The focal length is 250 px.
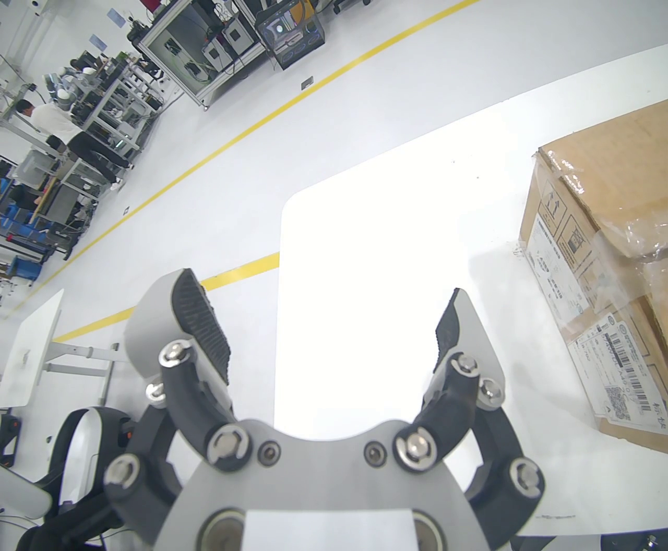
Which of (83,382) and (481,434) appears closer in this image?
(481,434)

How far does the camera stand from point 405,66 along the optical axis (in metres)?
1.555

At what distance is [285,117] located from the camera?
6.699ft

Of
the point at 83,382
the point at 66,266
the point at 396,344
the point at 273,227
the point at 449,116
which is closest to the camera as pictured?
the point at 396,344

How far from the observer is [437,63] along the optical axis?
4.685ft

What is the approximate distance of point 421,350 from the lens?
34.4 centimetres

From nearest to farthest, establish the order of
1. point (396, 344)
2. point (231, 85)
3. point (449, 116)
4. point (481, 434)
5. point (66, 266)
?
1. point (481, 434)
2. point (396, 344)
3. point (449, 116)
4. point (231, 85)
5. point (66, 266)

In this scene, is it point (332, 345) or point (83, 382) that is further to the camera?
point (83, 382)

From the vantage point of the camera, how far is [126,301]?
218.0 cm

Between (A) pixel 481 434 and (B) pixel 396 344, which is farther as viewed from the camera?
(B) pixel 396 344

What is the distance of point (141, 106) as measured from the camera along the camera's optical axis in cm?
400.3

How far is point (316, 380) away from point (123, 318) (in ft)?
8.011

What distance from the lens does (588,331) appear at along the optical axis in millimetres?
204

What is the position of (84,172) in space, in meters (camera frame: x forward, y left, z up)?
(3.758, 3.899, 1.710)

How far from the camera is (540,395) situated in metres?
0.264

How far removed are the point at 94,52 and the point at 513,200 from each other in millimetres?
7070

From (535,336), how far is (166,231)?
2.738 meters

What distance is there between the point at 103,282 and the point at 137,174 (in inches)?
73.20

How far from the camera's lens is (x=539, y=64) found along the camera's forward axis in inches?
42.94

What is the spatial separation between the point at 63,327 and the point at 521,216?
169.89 inches

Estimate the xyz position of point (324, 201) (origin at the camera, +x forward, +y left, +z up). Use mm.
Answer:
(540, 2, 167)

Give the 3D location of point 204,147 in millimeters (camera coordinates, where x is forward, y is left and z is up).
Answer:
(2638, 1306, 1417)

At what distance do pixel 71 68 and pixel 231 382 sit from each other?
5.987 meters
